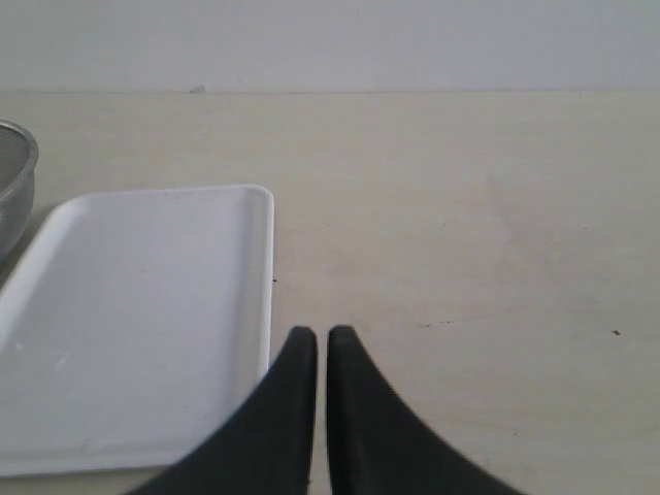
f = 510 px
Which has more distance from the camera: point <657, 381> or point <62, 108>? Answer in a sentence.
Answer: Point <62, 108> is the more distant one.
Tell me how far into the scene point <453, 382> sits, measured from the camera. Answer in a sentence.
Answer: It's 30.7 cm away.
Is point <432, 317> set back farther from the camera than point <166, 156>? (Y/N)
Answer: N
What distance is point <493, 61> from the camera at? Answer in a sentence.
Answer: I'd estimate 62.3 cm.
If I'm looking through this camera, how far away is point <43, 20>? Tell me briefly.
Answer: Estimated at 62.6 cm.
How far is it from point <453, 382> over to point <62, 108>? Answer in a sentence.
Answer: It comes to 58.6 cm.
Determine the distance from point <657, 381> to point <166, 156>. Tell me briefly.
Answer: ~46.7 cm
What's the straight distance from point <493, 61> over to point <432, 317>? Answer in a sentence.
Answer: The distance is about 40.1 cm.
